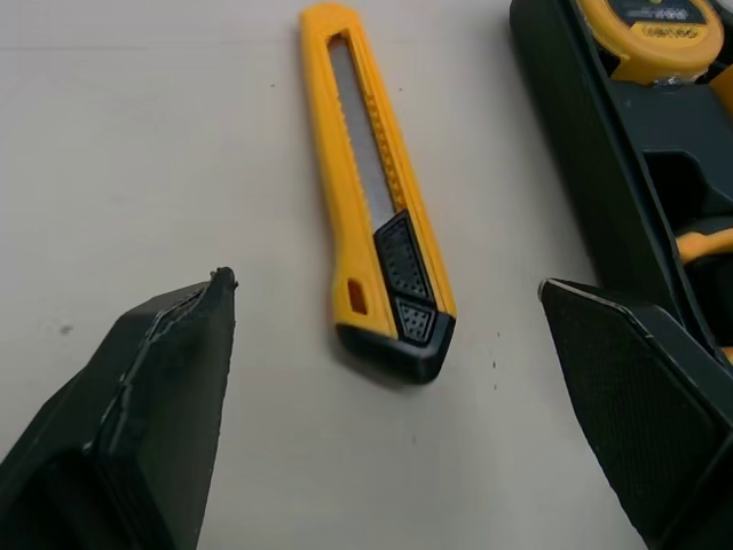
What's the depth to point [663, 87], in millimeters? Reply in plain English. Relative to the camera, point [663, 87] sits at a depth of 167 mm.
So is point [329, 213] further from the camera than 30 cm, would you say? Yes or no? No
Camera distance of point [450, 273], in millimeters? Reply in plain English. The camera is separated from point [450, 273] by 140 mm.
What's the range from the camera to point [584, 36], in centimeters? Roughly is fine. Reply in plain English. Point [584, 36] is at a depth of 16 cm.
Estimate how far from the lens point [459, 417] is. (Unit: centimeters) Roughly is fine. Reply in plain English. From the lens, point [459, 417] is about 12 cm away.
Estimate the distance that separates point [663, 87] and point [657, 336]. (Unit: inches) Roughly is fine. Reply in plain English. Point [663, 87] and point [657, 336] sit about 6 in from each other.
